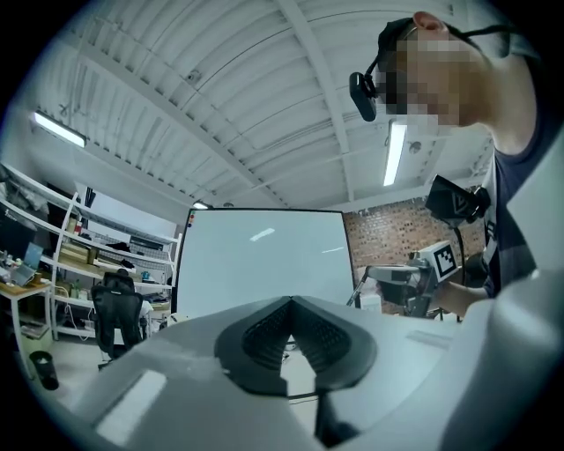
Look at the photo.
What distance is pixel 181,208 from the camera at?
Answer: 2.71 m
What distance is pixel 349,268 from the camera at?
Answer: 0.85 m
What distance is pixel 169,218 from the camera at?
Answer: 2.51 m
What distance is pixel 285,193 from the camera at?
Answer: 2.67 m
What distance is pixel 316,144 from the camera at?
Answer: 1.61 m
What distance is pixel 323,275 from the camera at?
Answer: 0.81 m
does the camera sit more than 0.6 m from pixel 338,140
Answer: yes
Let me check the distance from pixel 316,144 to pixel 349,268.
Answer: 1.61 m
